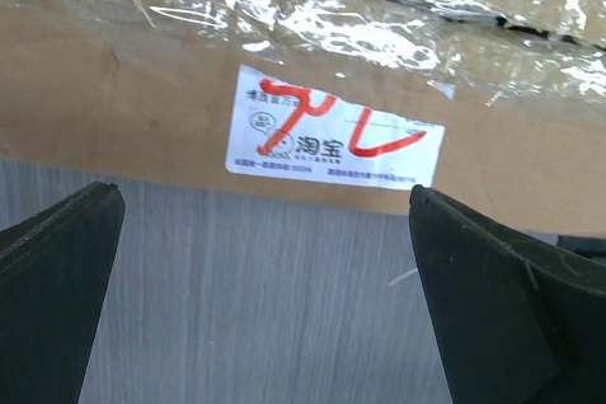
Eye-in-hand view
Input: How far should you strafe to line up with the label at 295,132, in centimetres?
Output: 1.0 cm right
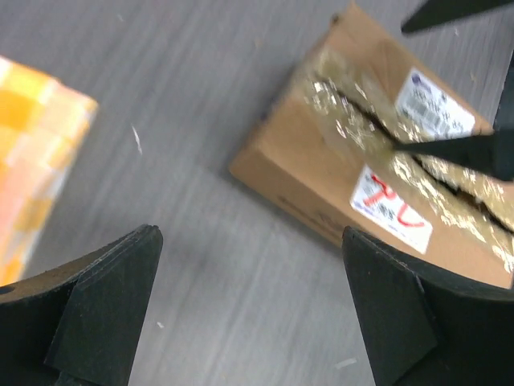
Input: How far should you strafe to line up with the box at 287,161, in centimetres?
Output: 2.4 cm right
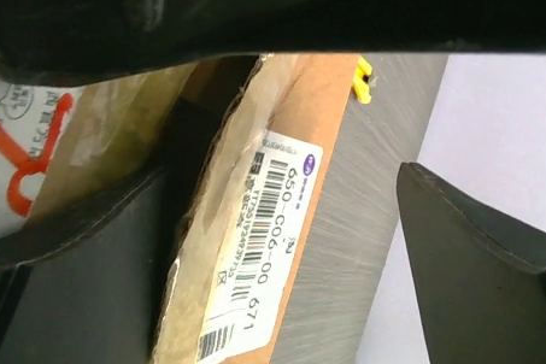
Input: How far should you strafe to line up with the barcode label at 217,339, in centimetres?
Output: 2.2 cm left
